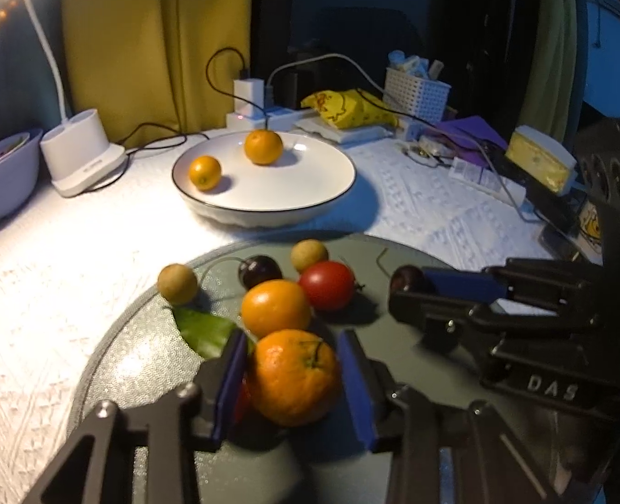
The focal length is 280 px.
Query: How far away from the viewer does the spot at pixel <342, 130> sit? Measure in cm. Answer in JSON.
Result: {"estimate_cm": 38.2}
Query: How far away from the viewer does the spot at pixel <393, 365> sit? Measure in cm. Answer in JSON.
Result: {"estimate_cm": 14.9}
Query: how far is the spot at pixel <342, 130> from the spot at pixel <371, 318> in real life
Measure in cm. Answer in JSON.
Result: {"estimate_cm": 30.3}
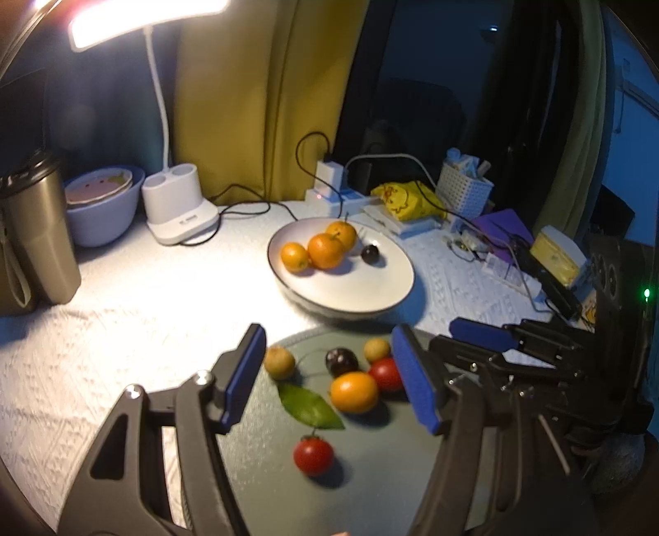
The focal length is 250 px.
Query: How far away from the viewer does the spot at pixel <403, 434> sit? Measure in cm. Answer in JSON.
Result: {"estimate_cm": 16.5}
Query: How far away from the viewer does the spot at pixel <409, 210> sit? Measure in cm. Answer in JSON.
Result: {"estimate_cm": 40.5}
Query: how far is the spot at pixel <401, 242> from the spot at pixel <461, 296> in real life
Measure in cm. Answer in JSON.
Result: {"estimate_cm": 13.7}
